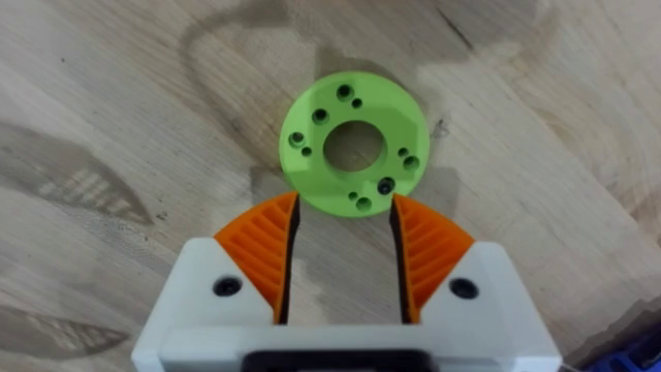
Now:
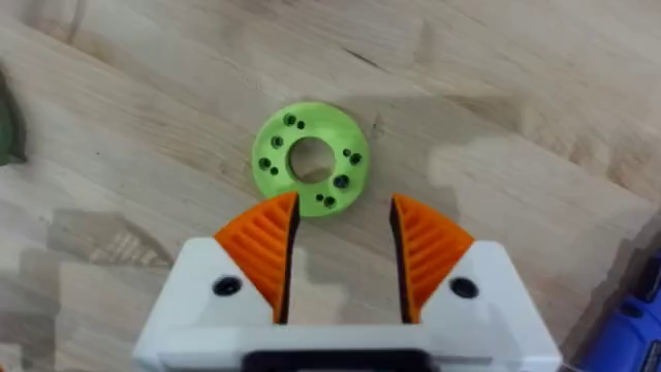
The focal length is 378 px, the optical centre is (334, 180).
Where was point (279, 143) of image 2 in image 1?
[322, 117]
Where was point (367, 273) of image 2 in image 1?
[374, 277]
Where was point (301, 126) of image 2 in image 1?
[356, 105]
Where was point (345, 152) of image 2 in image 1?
[401, 151]
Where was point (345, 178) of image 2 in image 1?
[391, 182]
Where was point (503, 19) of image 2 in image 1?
[644, 31]
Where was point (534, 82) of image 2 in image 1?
[639, 120]
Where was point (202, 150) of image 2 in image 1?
[214, 94]
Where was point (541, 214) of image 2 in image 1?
[576, 260]
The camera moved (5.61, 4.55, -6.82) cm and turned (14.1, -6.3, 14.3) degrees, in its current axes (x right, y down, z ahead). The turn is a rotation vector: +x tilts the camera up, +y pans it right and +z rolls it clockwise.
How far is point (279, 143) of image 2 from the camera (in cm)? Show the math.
Same point in image 1: (322, 117)
Lens distortion: small
With the camera's turn undone = (322, 117) rotated by (-14.1, 6.3, -14.3) degrees = (360, 209)
Disparity in x = 360 - 279 = 81 px
Pixels from centre = 360 - 334 = 26 px
Depth = (focal length * move right - pixels from centre * move ahead) / disparity = (378 * 5.61 - 26 * (-6.82)) / 81 = (2120.58 - (-177.32)) / 81 = 2297.9 / 81 = 28.4 cm
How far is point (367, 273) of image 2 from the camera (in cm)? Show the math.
Same point in image 1: (374, 277)
Lens distortion: small
With the camera's turn undone = (374, 277) rotated by (-14.1, 6.3, -14.3) degrees = (461, 367)
Disparity in x = 461 - 367 = 94 px
Pixels from centre = 461 - 334 = 127 px
Depth = (focal length * move right - pixels from centre * move ahead) / disparity = (378 * 5.61 - 127 * (-6.82)) / 94 = (2120.58 - (-866.14)) / 94 = 2986.72 / 94 = 31.8 cm
